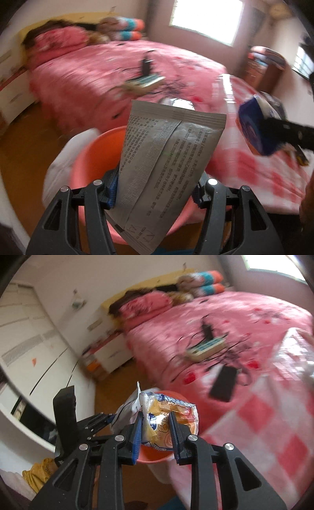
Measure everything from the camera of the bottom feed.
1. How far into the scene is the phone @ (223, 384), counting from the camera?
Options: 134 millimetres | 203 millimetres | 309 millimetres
309 millimetres
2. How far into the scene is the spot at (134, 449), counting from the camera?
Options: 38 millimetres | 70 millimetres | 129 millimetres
70 millimetres
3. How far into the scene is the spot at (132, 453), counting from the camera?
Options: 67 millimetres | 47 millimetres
67 millimetres
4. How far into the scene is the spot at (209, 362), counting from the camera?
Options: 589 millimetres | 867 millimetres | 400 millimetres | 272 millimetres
400 millimetres
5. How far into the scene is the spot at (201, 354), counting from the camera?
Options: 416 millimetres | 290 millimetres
416 millimetres
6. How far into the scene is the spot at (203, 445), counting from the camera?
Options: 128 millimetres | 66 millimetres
66 millimetres
